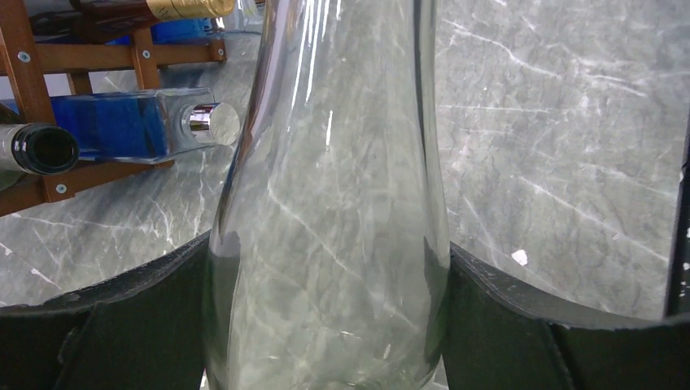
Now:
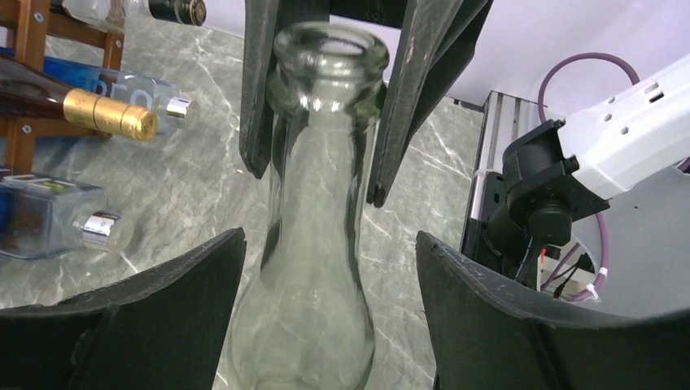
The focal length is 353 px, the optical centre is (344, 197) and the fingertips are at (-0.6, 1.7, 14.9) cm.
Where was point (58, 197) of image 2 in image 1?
[161, 94]
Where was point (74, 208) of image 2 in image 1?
[179, 105]
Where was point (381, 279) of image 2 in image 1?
[551, 132]
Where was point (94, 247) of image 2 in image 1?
[206, 141]
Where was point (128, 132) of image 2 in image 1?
[204, 6]
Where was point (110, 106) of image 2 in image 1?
out of view
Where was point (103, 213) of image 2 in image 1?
[204, 105]
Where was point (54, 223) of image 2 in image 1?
[162, 121]
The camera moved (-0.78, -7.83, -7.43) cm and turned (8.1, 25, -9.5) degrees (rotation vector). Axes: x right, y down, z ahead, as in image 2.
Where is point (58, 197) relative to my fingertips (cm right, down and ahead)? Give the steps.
Same point in image 1: (161, 94)
Lens distortion: small
Without the rotation = (161, 94) rotated by (-8.1, -25, 9.5) degrees = (-67, 61)
Shift in y = 61 − 197 = -136 px
Pixels from centre = 61 − 197 = -136 px
Depth = (focal length × move down − pixels from centre × move ahead) / shift = (353 × (-7.83) − (-136) × (-7.43)) / (-136) = (-2763.99 − 1010.48) / (-136) = -3774.47 / (-136) = 27.8 cm
Right of the camera ≈ -22.9 cm
Down from the camera ≈ 0.1 cm
From the fingertips = (right, down, depth) − fingertips = (-22.9, 0.1, 27.8) − (-0.6, 1.7, 14.9) = (-22.3, -1.6, 12.9) cm
Between the fingers? no
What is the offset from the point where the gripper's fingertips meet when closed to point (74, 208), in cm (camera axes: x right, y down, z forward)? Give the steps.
Same point in image 1: (179, 105)
Lens distortion: small
Without the rotation = (179, 105) rotated by (-8.1, -25, 9.5) degrees = (-39, 83)
Shift in y = 83 − 208 = -125 px
Pixels from centre = 83 − 197 = -114 px
Depth = (focal length × move down − pixels from centre × move ahead) / shift = (353 × (-7.83) − (-114) × (-7.43)) / (-125) = (-2763.99 − 847.02) / (-125) = -3611.01 / (-125) = 28.9 cm
Right of the camera ≈ -22.4 cm
Down from the camera ≈ 0.9 cm
From the fingertips = (right, down, depth) − fingertips = (-22.4, 0.9, 28.9) − (-0.6, 1.7, 14.9) = (-21.8, -0.8, 14.0) cm
Between the fingers? no
